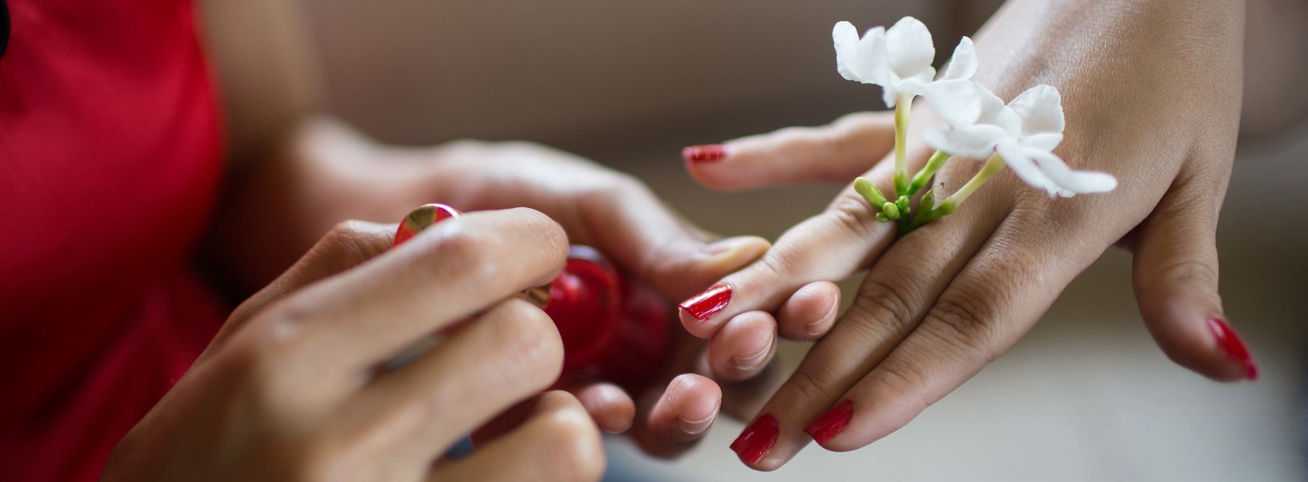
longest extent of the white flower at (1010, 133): 5 centimetres
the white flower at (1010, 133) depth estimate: 22 centimetres
